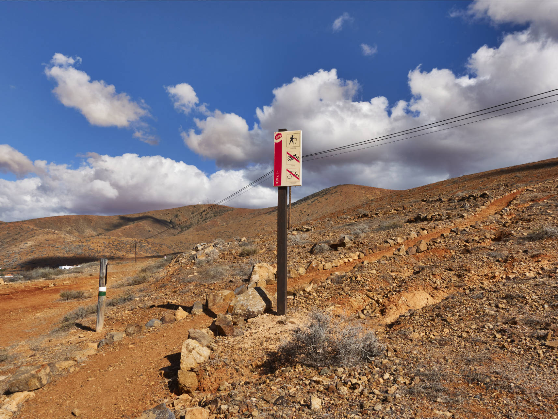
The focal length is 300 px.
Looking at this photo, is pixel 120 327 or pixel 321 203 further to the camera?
pixel 321 203

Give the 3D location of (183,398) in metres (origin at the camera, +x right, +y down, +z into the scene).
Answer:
(-1.36, 2.71, 4.28)

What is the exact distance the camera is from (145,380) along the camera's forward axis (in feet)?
16.6

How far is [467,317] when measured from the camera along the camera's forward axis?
5.63 m

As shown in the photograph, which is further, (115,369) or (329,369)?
(115,369)

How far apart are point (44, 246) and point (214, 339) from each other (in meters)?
50.4

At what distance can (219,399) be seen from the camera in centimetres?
396

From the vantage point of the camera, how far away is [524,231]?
35.3ft

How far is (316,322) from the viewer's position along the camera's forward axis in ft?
16.8

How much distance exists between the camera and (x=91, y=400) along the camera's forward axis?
4623 mm

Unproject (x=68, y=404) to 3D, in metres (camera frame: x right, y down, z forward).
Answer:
(-3.18, 2.95, 4.57)

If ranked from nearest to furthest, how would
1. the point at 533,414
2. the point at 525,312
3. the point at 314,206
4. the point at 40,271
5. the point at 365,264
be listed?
the point at 533,414 < the point at 525,312 < the point at 365,264 < the point at 40,271 < the point at 314,206

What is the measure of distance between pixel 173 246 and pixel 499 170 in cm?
5368

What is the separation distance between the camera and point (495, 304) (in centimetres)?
591

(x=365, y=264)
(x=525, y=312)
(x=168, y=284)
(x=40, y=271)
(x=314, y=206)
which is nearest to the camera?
(x=525, y=312)

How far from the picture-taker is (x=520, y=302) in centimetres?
577

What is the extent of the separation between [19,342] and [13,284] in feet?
42.1

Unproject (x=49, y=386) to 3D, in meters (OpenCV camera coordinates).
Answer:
(-3.87, 2.99, 5.10)

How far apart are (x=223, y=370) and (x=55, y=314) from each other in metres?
9.60

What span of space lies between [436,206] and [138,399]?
20341 millimetres

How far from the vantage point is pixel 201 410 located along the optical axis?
3692 millimetres

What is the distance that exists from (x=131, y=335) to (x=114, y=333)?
38 centimetres

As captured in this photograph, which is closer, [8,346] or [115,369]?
[115,369]
